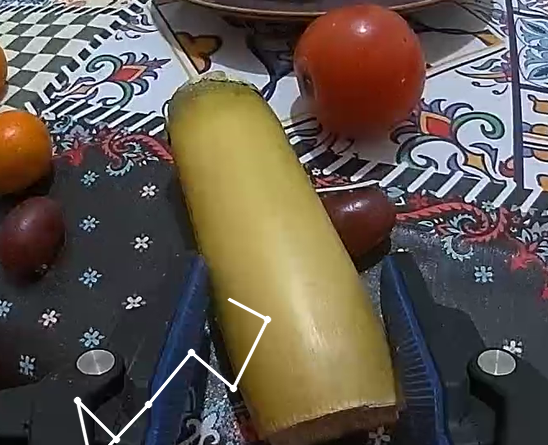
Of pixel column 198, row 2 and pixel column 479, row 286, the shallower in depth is pixel column 479, row 286.
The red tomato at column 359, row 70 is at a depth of 15.9 cm.
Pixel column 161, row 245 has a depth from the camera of 16.0 cm.
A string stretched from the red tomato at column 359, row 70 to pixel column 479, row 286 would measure 7.9 cm.
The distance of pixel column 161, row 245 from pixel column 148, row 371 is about 8.2 cm.
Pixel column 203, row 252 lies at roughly 13.1 cm from the camera.
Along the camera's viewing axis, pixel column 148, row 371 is 8.1 cm out.
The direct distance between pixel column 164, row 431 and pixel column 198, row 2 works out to 19.0 cm.
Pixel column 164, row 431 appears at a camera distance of 7.5 cm.
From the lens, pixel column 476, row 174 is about 17.1 cm away.
